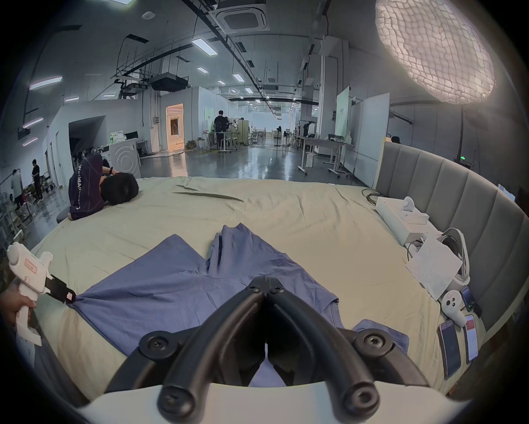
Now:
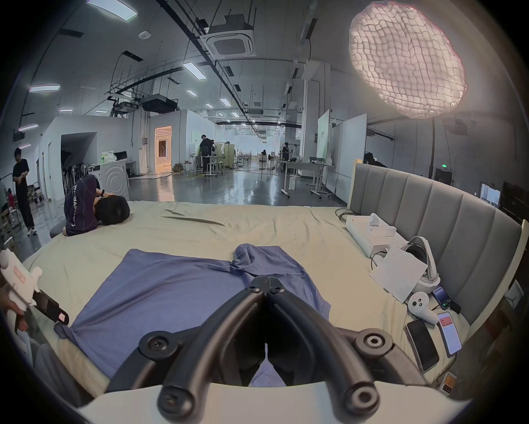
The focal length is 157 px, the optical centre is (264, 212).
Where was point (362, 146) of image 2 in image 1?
[385, 127]
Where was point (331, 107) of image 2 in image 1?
[350, 85]
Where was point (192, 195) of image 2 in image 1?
[206, 171]
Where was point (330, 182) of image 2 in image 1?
[348, 162]
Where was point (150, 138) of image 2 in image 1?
[161, 117]
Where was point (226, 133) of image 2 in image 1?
[240, 110]
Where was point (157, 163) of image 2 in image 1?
[169, 141]
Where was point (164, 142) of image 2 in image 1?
[175, 120]
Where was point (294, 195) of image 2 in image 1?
[312, 172]
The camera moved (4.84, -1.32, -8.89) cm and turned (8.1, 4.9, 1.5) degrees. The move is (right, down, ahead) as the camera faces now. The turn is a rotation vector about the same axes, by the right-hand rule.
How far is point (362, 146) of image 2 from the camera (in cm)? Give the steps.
Same point in image 1: (385, 127)
Lens distortion: too large to triangulate
Depth by eye ≈ 220.9 cm
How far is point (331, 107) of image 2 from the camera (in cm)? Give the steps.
Same point in image 1: (350, 85)
Lens distortion: too large to triangulate
Depth by eye ≈ 510.3 cm
